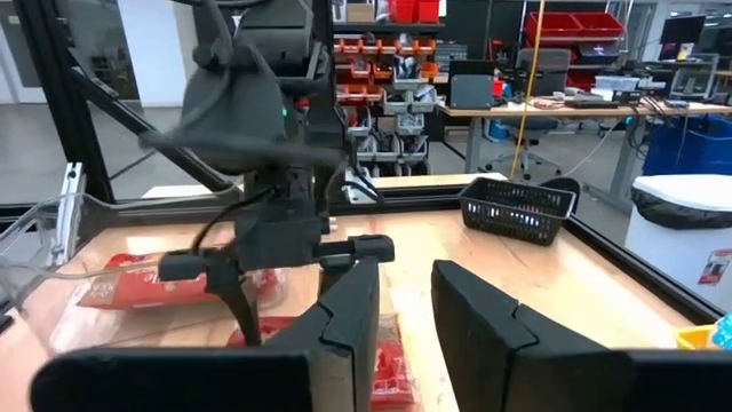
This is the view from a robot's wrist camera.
Operator: How far to the left or right of where the gripper is pointing is the yellow basket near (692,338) in centimetres? No need to be exact. Format: JSON Count right as positive.
Robot: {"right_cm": 24}
Operator: How far in the gripper's pointing direction does the red food packet near (392,395) lie beyond the fingertips in centimetres? No need to be exact. Format: JSON
Robot: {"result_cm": 11}
Operator: In the wrist camera, up or down from the end effector centerline, how far is the yellow basket in centimetres? No need to be exact. Format: JSON Use signs: + is up.
Robot: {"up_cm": -14}
Operator: How far forward, along the gripper's axis, is the yellow basket from the tips of the jaws in centimetres? No need to be exact. Format: JSON
Robot: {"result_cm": 13}
Operator: Camera frame question: should the TCP go up or down to point at the red food packet near (392,395)? Format: JSON
Robot: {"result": "down"}
